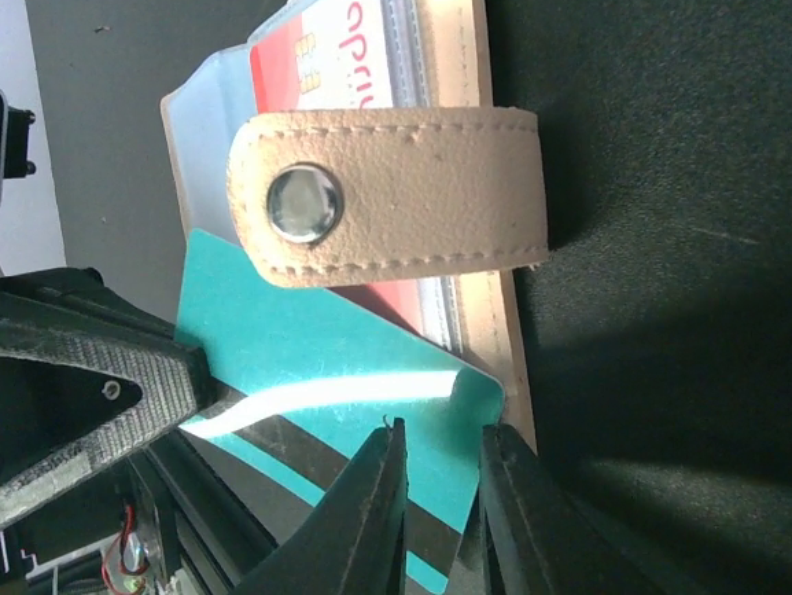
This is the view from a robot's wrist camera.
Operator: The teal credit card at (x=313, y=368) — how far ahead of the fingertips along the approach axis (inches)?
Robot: around 1.0 in
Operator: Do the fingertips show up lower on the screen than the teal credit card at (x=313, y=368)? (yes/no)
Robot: yes
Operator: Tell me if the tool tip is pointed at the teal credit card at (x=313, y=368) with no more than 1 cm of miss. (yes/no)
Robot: no
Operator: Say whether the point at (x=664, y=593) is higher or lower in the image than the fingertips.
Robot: lower
